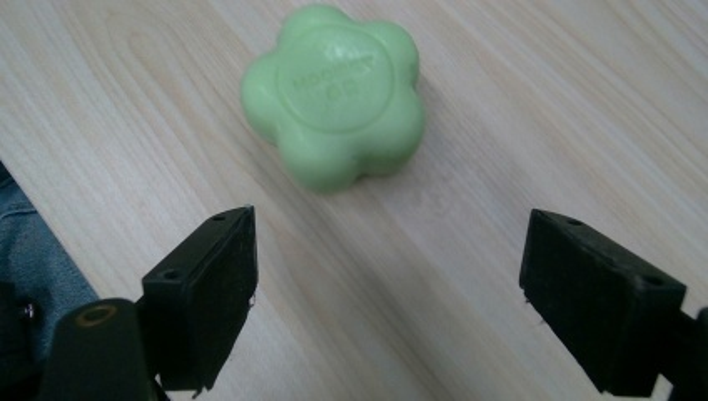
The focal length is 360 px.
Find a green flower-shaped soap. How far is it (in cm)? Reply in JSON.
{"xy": [331, 101], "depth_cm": 11.6}
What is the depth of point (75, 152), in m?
0.146
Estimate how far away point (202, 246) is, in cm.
7.4
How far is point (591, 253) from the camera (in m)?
0.071
